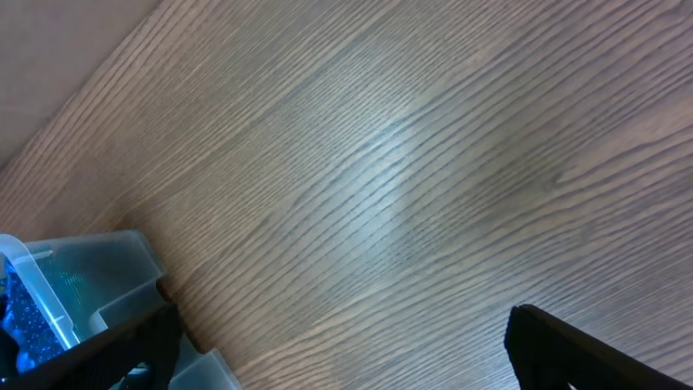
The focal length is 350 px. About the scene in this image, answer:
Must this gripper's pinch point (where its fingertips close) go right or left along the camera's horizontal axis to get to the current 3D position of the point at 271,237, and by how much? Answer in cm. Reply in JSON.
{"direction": "left", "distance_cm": 7.6}

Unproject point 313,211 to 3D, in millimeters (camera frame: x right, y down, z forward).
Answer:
(-30, 19, 359)

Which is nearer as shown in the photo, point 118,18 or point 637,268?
point 637,268

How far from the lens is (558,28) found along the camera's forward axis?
293mm

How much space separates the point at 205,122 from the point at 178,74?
0.06 m

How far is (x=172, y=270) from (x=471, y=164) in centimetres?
34.7

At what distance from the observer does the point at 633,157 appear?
0.29m

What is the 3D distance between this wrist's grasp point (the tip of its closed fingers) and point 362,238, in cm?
25.6

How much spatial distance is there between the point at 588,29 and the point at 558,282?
0.711 ft

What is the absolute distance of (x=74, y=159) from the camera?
0.42 metres

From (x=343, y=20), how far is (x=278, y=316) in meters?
0.31

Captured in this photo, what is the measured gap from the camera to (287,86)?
35.2 centimetres

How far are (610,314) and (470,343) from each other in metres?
0.12

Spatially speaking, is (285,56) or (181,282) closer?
(285,56)

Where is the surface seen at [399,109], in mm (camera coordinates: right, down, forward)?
(52, -78, 329)

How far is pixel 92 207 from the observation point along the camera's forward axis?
1.394 ft

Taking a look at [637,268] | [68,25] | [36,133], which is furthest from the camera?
[36,133]

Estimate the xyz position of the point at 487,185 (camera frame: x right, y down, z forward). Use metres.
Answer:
(0.131, -0.007, 0.318)

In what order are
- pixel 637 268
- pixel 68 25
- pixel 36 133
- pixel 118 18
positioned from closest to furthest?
1. pixel 637 268
2. pixel 68 25
3. pixel 118 18
4. pixel 36 133

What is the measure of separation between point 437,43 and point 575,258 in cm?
22.6

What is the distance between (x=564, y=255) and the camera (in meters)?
0.31

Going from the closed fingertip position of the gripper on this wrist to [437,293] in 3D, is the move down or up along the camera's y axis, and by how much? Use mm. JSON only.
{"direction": "down", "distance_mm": 61}

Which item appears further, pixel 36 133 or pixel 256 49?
pixel 36 133

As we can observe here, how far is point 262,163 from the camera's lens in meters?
0.37

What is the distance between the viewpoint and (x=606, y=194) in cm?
29.7

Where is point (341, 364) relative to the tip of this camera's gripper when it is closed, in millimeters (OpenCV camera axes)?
(-2, 145, 275)

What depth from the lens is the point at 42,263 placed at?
0.29 m
